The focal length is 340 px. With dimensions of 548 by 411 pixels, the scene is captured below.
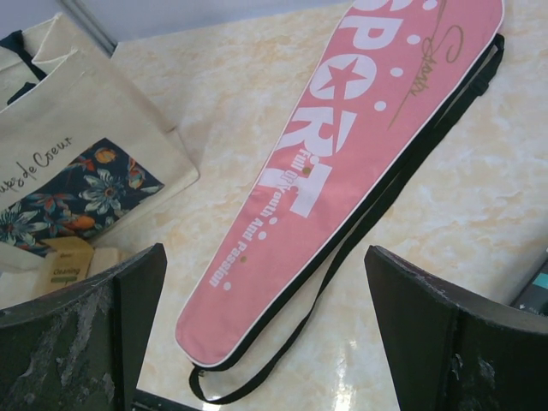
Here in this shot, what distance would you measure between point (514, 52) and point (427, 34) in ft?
0.39

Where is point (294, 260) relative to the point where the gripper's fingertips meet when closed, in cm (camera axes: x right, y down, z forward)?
(2.9, 4.4, 26.4)

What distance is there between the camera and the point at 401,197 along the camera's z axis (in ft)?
1.42

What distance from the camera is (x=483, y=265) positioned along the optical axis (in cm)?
36.9

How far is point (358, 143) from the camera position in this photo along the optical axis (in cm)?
45.8

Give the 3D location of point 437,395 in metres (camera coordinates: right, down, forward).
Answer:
(0.043, 0.049, 0.087)

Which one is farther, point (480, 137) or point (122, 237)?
point (122, 237)

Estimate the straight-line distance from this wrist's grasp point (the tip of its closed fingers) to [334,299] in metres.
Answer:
0.28

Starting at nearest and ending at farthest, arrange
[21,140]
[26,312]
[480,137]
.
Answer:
[26,312] < [21,140] < [480,137]

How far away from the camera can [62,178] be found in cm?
44.8

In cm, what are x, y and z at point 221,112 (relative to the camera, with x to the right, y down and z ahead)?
(-9.5, -17.4, 60.8)

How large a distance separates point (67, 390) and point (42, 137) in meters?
0.41

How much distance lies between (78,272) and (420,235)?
1.625ft

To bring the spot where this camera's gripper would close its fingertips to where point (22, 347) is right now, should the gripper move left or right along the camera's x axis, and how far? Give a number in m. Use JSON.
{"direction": "left", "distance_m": 0.044}

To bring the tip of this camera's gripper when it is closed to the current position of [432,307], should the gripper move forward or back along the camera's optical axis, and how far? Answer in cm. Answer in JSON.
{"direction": "back", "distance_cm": 5.9}

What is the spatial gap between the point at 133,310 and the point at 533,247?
1.351 ft

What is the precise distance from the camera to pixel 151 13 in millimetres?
755

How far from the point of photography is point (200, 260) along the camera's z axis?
49.3 cm

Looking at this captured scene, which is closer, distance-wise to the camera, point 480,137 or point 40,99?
point 40,99

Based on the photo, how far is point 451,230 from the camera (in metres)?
0.40

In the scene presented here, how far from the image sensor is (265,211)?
0.46 metres

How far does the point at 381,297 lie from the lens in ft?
0.42

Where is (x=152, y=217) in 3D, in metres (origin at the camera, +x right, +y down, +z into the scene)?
(-0.202, 0.014, 0.558)

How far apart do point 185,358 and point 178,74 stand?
1.800ft

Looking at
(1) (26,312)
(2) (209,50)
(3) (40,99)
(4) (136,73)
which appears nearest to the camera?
(1) (26,312)

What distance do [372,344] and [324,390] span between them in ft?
0.24

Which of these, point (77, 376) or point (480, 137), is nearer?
point (77, 376)
